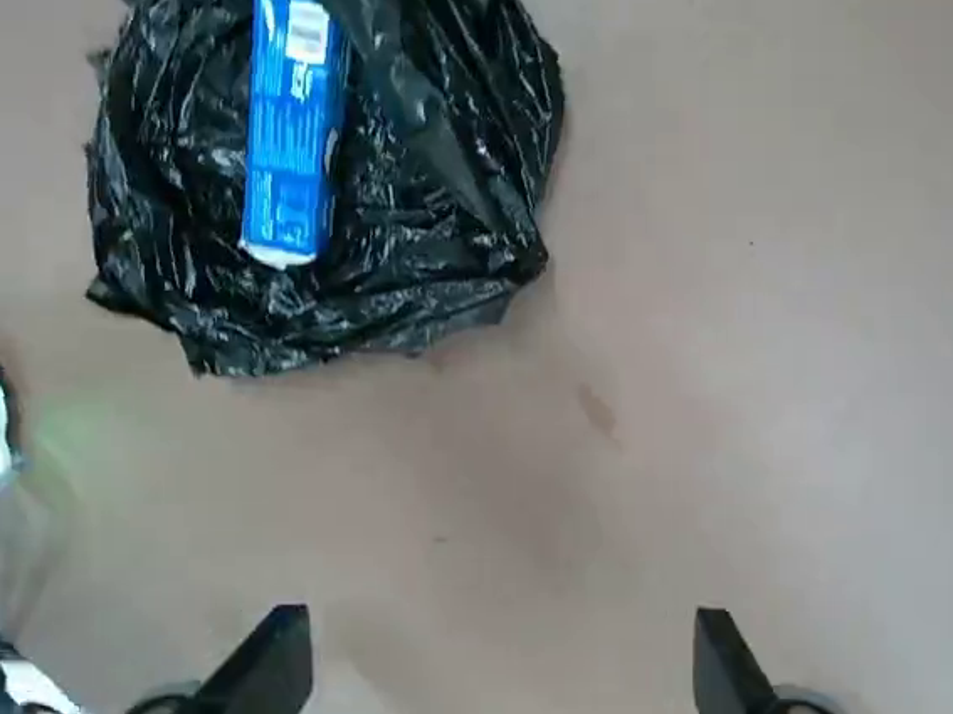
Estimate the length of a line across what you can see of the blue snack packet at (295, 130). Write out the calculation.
Physical span ~ 6.0 cm
Edge pixels: (249, 128), (336, 133)
Apparent span = sqrt((336 - 249)**2 + (133 - 128)**2) = 87 px
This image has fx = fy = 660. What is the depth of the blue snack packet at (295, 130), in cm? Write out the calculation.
Distance = focal length * physical span / apparent span = 660 * 6.0 / 87 = 45.5 cm
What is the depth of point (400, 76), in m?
0.376
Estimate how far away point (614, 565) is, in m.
0.647
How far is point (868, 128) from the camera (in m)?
0.492
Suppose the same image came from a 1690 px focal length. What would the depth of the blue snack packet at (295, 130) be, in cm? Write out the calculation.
Distance = focal length * physical span / apparent span = 1690 * 6.0 / 87 = 116.6 cm
